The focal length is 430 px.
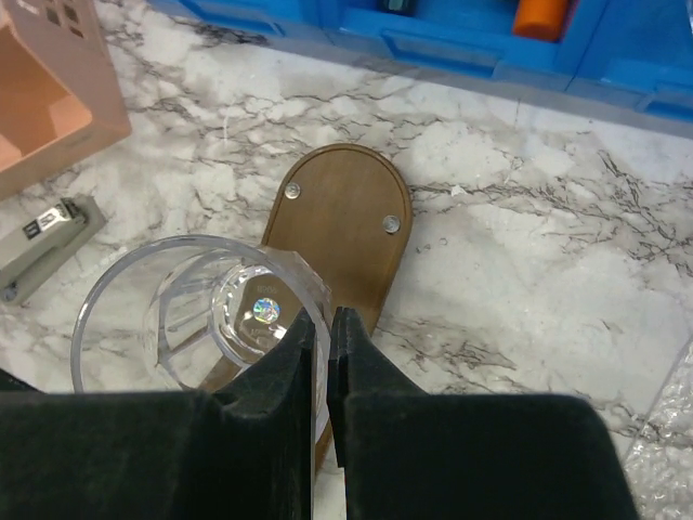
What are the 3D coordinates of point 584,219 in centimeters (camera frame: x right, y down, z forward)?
(15.5, -2.8, 27.9)

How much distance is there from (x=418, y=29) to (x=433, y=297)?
0.174 m

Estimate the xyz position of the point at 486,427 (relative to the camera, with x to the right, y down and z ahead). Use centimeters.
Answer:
(1.1, 1.3, 3.3)

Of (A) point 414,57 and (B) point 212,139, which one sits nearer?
(A) point 414,57

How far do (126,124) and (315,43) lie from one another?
18.2cm

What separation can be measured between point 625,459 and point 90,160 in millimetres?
491

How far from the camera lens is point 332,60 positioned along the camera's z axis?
320 mm

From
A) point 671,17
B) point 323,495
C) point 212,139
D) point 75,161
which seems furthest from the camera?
point 75,161

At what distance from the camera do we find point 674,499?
0.272 metres

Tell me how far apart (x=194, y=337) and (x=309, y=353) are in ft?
0.325

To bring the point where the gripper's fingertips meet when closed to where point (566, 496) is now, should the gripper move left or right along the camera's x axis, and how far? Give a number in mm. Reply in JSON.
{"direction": "right", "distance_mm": 22}

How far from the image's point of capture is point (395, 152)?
1.022 ft

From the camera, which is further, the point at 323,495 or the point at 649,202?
the point at 649,202

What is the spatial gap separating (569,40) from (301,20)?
6.13 inches

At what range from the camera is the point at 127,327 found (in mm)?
159

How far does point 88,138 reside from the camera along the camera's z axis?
1.172 ft

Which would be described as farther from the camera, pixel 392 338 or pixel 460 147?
pixel 392 338

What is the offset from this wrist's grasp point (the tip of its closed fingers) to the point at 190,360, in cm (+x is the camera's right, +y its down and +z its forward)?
(-6.0, 2.3, 2.9)

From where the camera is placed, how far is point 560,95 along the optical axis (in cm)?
27.8

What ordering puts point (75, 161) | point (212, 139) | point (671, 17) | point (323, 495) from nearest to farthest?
point (323, 495), point (671, 17), point (212, 139), point (75, 161)

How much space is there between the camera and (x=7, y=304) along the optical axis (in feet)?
1.393

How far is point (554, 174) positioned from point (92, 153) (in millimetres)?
388

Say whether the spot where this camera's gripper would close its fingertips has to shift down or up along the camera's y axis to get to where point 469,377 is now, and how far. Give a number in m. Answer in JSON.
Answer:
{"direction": "down", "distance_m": 0.064}

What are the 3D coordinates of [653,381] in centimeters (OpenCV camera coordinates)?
(19.7, 7.7, 27.2)

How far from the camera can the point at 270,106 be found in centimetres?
33.7

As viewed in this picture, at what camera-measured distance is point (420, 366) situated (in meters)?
0.314

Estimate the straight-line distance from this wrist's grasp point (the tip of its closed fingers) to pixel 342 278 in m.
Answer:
0.151
